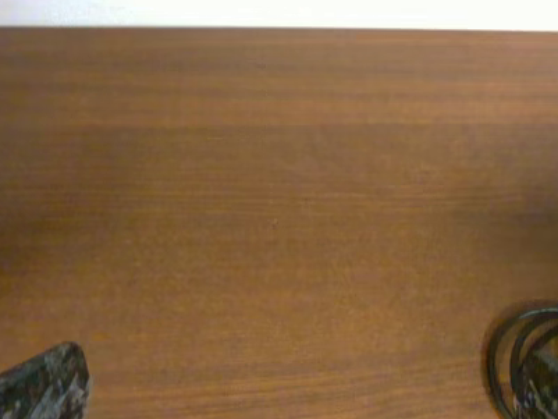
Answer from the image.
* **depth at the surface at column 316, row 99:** 49.7 centimeters
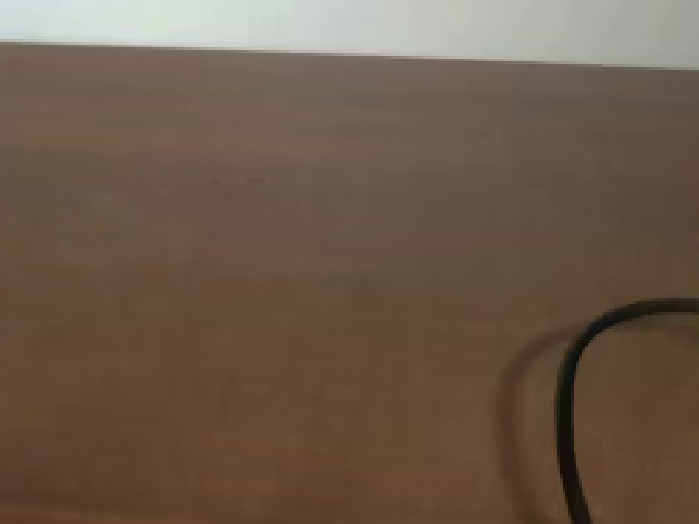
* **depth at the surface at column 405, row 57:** 62.6 centimeters
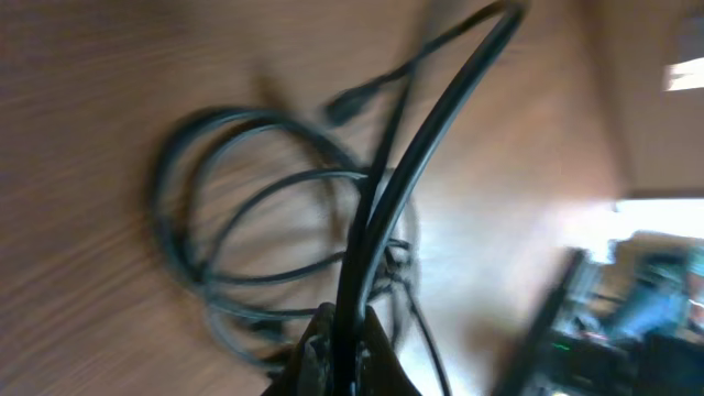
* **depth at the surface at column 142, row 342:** 18.3 centimeters
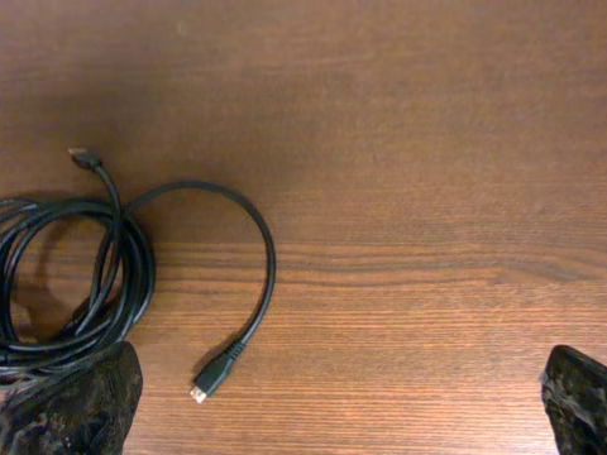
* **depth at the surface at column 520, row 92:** 29.8 centimeters
